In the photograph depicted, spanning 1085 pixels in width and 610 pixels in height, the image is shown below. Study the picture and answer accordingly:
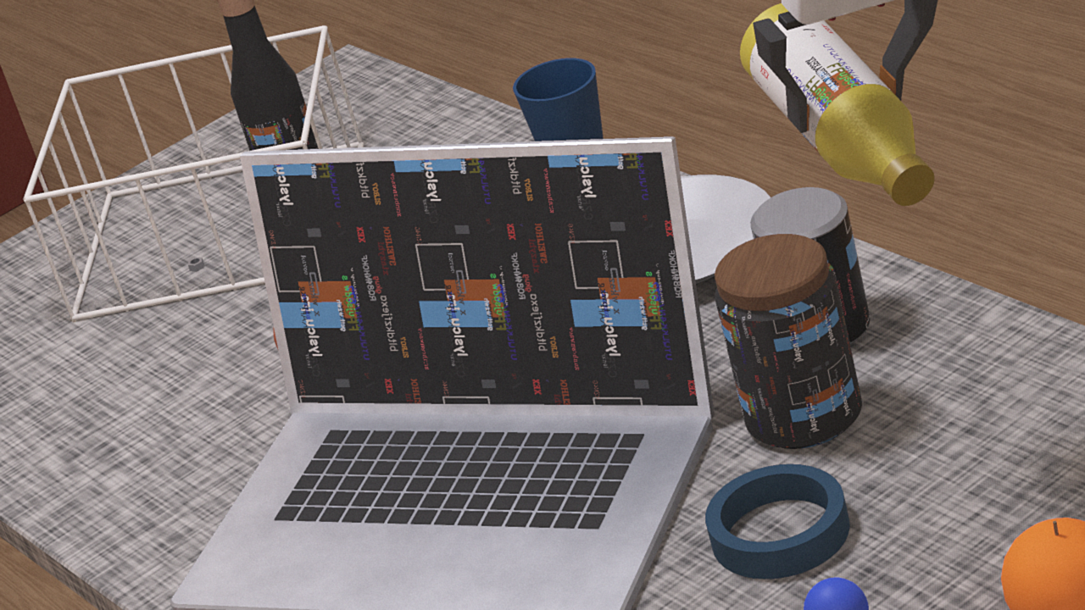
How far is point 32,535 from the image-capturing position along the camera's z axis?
6.912ft

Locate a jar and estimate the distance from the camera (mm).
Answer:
(787, 341), 1906 mm

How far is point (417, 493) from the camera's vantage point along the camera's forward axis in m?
2.008

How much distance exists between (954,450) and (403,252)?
443 millimetres

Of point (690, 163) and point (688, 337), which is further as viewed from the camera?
point (690, 163)

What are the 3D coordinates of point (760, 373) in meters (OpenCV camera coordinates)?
(0.156, 0.049, 1.928)

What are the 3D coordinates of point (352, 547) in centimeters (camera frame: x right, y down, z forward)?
(-13.9, 17.8, 197.2)

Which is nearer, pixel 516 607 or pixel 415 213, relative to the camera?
pixel 516 607

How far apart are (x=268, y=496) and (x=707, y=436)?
1.113 feet

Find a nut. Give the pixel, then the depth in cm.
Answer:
(196, 263), 239.5 cm

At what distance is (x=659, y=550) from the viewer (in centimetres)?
190.3

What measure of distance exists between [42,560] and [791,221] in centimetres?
63.9

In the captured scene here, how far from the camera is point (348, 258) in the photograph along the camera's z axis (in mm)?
2070

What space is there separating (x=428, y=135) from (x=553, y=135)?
0.207 meters

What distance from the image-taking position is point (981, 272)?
11.144ft

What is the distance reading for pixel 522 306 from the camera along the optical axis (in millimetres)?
2028

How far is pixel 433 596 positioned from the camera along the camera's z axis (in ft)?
6.234

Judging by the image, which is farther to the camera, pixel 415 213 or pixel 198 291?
pixel 198 291

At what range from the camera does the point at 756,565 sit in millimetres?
1843
